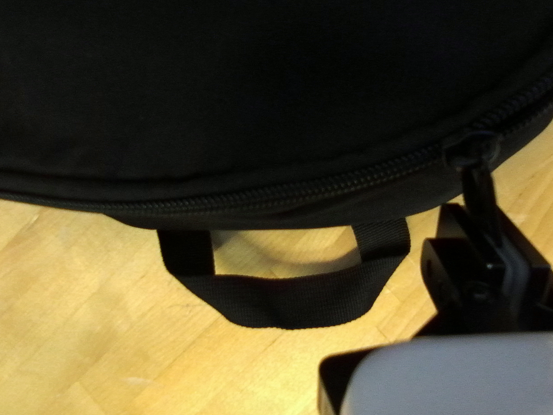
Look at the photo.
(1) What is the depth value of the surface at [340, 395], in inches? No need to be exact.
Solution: Roughly 4 inches from the viewpoint.
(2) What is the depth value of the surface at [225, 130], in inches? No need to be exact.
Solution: Roughly 6 inches from the viewpoint.
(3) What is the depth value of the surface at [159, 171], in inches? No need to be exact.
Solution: Roughly 6 inches from the viewpoint.
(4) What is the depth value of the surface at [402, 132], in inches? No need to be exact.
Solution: Roughly 5 inches from the viewpoint.
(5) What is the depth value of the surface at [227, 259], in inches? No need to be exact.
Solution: Roughly 10 inches from the viewpoint.
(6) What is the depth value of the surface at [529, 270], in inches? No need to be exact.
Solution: Roughly 5 inches from the viewpoint.
